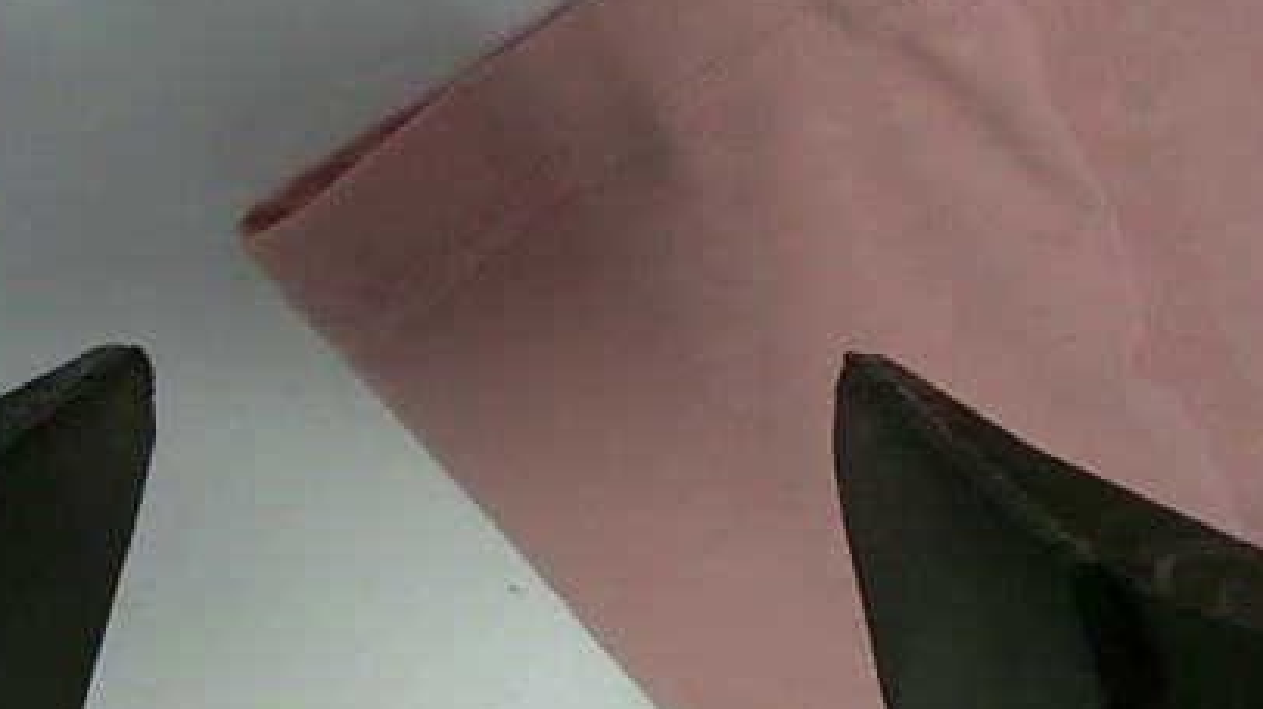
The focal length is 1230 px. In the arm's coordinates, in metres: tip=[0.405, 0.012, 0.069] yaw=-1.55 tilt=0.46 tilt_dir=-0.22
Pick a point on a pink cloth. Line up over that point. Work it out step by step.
Pink cloth: at (1109, 97)
Spot straight below the gripper: (461, 202)
Gap right in the image ≈ 0.104 m
Gap up in the image ≈ 0.016 m
Image right, in the arm's axes = (cos(yaw), sin(yaw)) = (cos(-1.55), sin(-1.55)) = (0.021, -1.000)
Image up, in the arm's axes = (-sin(yaw), cos(yaw)) = (1.000, 0.021)
Move = gap right * image right + gap up * image up = 0.104 * (0.021, -1.000) + 0.016 * (1.000, 0.021) = (0.018, -0.104) m
New position = tip + move = (0.405, 0.012) + (0.018, -0.104) = (0.423, -0.092) m
Length of the move = sqrt(0.018^2 + (-0.104)^2) = 0.106 m
Lined up before the move (within 0.02 m)? 0.106 >= 0.02, so no
